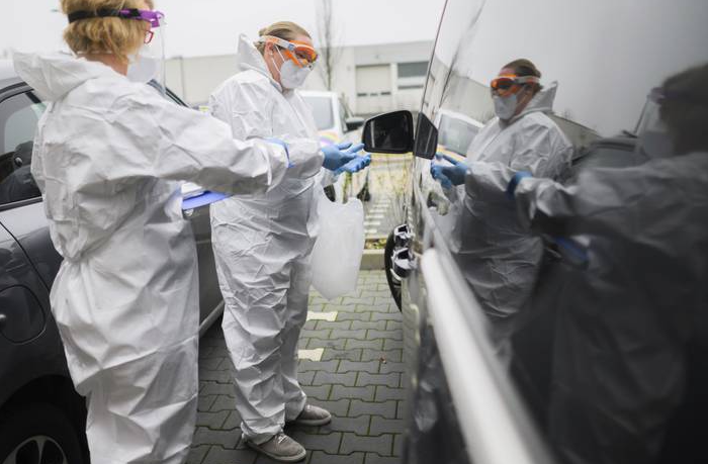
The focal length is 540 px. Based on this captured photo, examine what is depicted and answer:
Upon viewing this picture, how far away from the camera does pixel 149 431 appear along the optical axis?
1.59 m

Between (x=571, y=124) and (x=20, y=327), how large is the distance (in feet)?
5.61

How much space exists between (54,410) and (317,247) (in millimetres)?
1253

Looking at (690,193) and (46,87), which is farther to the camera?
(46,87)

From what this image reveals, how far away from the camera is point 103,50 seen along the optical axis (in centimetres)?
155

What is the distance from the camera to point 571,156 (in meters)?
0.62

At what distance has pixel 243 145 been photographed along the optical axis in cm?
156

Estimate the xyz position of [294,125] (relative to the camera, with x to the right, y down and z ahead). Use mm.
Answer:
(-258, -464, 2343)

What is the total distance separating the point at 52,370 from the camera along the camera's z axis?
71.0 inches

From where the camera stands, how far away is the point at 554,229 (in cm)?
60

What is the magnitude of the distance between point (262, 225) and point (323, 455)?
1.10 metres

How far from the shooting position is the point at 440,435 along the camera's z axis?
781 millimetres

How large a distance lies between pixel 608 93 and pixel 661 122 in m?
0.10

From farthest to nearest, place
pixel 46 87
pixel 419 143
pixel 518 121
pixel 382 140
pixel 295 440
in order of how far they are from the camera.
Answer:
pixel 295 440 > pixel 382 140 > pixel 419 143 > pixel 46 87 > pixel 518 121

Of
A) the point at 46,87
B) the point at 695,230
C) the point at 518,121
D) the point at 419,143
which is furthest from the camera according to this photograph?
the point at 419,143

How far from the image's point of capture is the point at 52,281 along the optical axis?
1826 mm

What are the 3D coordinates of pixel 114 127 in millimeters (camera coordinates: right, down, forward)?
(-620, -271, 1407)

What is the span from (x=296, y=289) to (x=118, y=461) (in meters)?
1.09

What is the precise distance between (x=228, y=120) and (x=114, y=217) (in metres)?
0.91

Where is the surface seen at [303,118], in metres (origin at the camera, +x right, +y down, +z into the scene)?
(-0.23, -0.53, 2.49)

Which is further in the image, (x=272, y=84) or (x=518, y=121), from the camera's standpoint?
(x=272, y=84)

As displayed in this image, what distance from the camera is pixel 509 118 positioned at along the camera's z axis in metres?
0.80

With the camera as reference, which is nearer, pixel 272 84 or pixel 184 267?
pixel 184 267
